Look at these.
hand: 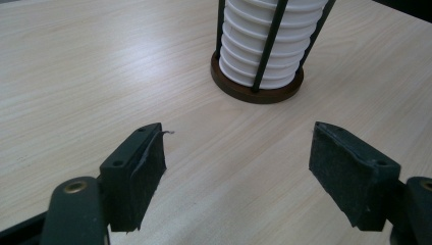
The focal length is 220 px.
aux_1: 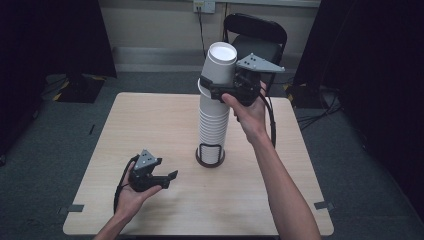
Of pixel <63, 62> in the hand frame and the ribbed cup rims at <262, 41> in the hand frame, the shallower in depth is the ribbed cup rims at <262, 41> in the hand frame.
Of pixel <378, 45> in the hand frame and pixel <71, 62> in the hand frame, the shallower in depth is pixel <71, 62> in the hand frame.
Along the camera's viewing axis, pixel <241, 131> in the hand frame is 20.6cm out.
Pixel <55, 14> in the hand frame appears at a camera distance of 31.3cm.
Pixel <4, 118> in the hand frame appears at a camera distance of 19.3cm.
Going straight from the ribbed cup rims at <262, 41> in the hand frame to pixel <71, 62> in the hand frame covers 21.2cm.
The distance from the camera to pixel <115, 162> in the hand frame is 6.8cm.
